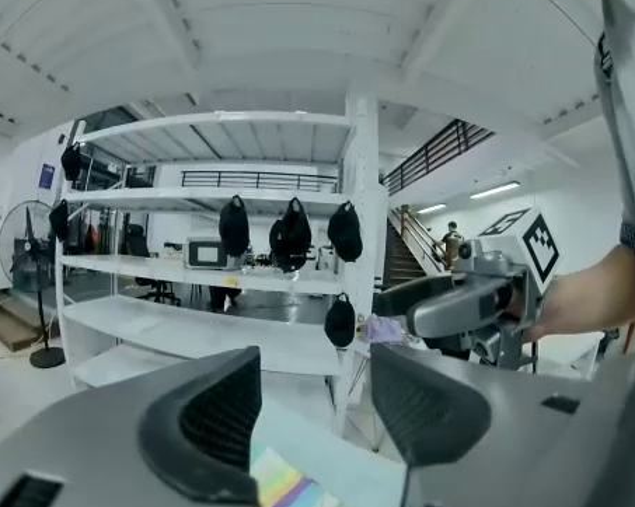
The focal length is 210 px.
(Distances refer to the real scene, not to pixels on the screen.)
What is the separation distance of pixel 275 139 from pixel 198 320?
1.321 m

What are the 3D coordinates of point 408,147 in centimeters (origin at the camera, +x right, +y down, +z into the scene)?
(248.3, -285.0, 509.0)

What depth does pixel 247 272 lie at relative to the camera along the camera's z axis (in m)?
1.139

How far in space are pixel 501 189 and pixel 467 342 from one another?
15.252ft

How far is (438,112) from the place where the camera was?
65.56 inches

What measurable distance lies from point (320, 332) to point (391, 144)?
5387 millimetres

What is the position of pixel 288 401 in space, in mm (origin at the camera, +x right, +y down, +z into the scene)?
(-188, 980, 1229)

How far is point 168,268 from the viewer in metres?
1.003

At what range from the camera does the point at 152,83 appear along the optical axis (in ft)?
4.420

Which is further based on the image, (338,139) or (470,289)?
(338,139)

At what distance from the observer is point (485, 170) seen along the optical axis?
3290 millimetres

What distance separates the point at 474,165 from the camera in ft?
10.837

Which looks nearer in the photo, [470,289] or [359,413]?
[470,289]

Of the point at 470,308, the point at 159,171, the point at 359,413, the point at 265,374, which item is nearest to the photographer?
the point at 470,308

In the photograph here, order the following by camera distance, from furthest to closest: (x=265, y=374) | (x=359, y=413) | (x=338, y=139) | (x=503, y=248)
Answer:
1. (x=265, y=374)
2. (x=359, y=413)
3. (x=338, y=139)
4. (x=503, y=248)

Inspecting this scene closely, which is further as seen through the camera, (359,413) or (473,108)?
(473,108)

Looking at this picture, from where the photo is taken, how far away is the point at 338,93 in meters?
1.585

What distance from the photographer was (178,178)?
235.15 inches

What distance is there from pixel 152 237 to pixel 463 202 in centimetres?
846.8

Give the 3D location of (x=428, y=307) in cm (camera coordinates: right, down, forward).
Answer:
(8.7, 4.3, 15.3)

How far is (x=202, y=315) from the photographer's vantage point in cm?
140.9

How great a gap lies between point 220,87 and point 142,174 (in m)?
5.754

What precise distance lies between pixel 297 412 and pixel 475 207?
17.274 feet
